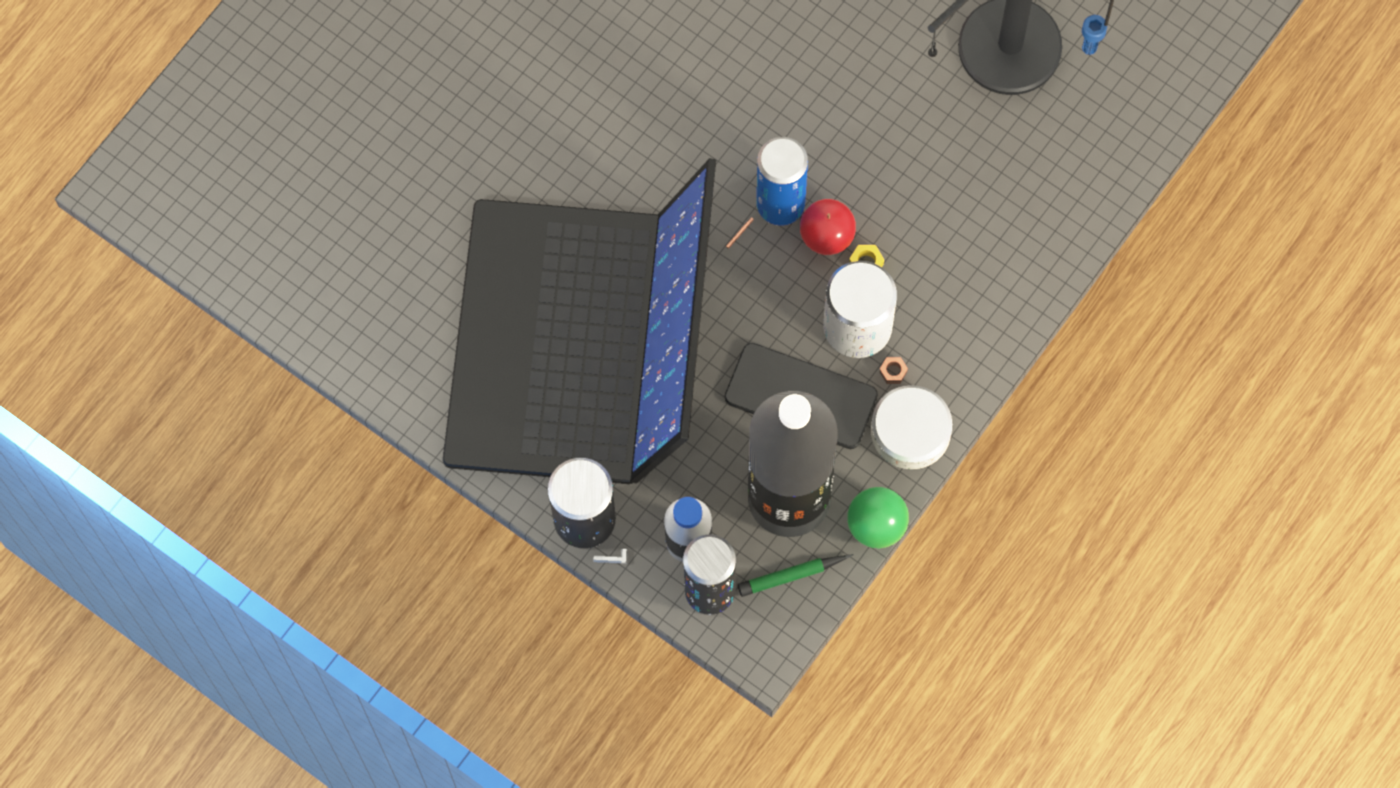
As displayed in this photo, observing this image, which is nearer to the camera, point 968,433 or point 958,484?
point 968,433

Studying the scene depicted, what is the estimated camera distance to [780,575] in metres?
3.58

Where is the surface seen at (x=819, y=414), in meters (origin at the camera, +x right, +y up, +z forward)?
(0.118, -0.020, 3.367)

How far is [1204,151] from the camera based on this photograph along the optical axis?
443.7cm

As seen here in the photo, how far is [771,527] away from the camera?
141.08 inches

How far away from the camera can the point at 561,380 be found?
3645 millimetres

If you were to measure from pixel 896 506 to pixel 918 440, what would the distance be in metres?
0.09

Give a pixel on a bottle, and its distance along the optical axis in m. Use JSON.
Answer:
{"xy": [791, 463], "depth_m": 3.371}

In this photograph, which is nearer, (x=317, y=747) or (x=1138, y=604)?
(x=317, y=747)

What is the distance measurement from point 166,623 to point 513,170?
640mm

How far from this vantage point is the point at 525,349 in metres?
3.66

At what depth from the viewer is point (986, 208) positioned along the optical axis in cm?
371.5

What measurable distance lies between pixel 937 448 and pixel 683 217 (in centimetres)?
36.2

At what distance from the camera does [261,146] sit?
3743 millimetres

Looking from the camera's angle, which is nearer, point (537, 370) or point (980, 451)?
point (537, 370)

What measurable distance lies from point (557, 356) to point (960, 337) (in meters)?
0.43

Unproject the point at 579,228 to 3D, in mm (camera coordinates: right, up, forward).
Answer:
(-131, 179, 3697)

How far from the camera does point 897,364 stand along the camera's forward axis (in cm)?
365.5
